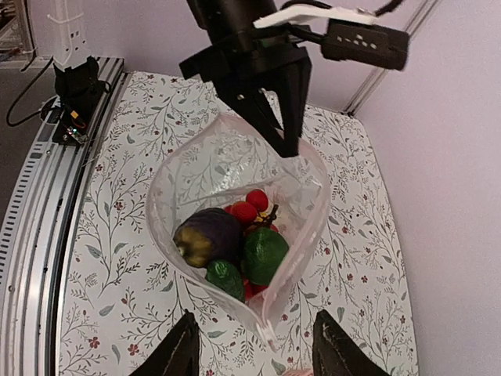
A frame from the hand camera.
In the left-right direction, the long green toy cucumber is displaced from the claw by 1.0 inches to the left.
The gripper's remaining advance to be level with the green toy pepper is 7.4 inches.
Measured at the fingertips, my distance to the dark purple toy eggplant is 6.3 inches.
In the pointing direction, the distance still to close between the jaws and the long green toy cucumber is 4.5 inches.
The lateral move that lines the hand up with the green toy pepper is 0.6 inches to the right.
